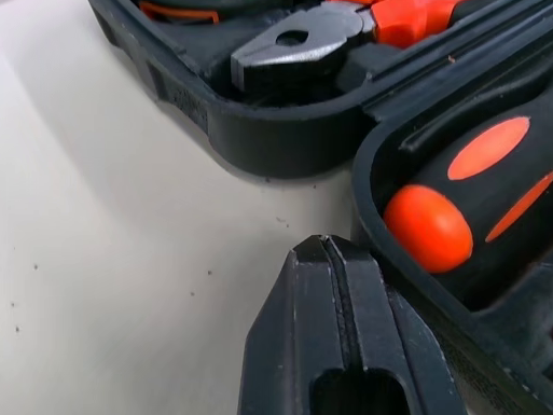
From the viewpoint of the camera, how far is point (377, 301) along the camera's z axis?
0.069m

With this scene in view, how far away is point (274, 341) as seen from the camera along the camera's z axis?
0.205 feet

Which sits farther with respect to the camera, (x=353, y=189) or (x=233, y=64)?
(x=233, y=64)

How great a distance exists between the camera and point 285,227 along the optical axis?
0.115 m

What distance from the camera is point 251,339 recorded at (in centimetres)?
6.5

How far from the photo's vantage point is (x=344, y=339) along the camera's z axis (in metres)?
0.061

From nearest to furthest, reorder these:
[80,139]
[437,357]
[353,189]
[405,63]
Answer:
[437,357] < [353,189] < [405,63] < [80,139]

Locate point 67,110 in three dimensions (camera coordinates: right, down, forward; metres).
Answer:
(-0.070, -0.032, 0.146)

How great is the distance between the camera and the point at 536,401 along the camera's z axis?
62mm

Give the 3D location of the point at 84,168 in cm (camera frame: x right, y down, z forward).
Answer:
(-5.7, -1.2, 13.1)

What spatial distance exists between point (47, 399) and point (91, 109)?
9.4 centimetres

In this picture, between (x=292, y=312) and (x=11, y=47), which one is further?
(x=11, y=47)

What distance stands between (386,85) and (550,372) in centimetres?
7.3

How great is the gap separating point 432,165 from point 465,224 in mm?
18

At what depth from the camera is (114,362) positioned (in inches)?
3.70

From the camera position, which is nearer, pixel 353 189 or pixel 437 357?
pixel 437 357

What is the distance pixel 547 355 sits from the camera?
3.09 inches

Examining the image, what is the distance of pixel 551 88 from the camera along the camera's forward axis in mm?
111

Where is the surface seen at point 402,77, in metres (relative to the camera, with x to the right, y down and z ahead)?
(0.032, -0.033, 0.109)

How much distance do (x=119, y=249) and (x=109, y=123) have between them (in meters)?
0.050

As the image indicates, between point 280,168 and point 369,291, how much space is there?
0.054 m

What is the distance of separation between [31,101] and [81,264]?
7.2cm

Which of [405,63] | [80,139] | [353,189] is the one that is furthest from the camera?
[80,139]
